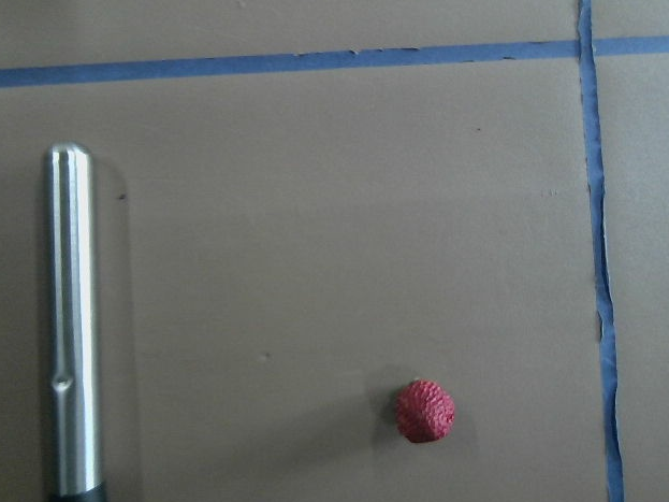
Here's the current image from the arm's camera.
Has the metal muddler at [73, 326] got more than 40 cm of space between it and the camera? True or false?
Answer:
false
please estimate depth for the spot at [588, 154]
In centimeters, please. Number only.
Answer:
28.8
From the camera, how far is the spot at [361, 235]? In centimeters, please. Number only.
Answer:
27.8
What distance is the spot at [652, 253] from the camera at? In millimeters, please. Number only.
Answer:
290
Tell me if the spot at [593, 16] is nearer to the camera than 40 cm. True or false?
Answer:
true
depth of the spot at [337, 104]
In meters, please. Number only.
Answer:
0.277
